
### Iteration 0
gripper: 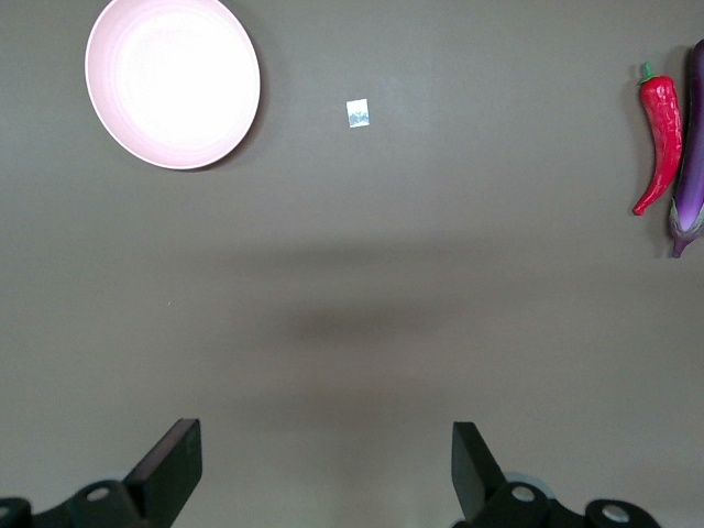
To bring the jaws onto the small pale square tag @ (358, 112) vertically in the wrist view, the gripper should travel 21.9 centimeters up.

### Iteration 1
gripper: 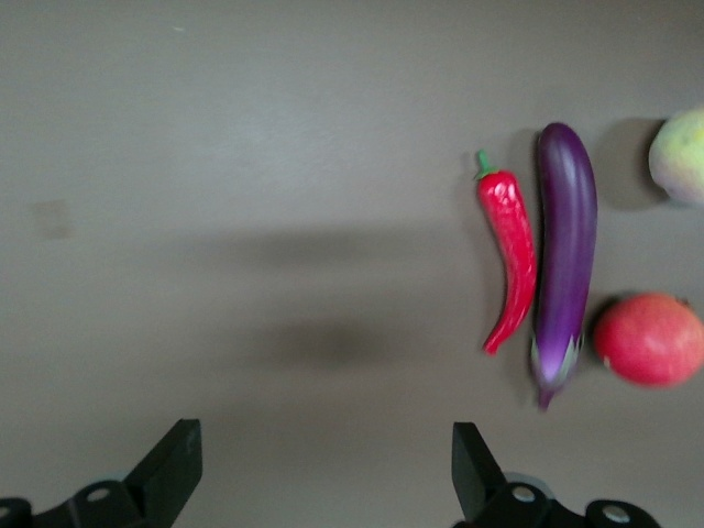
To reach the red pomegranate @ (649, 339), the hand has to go right.
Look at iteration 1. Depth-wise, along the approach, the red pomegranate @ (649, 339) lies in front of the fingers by 18.8 centimeters.
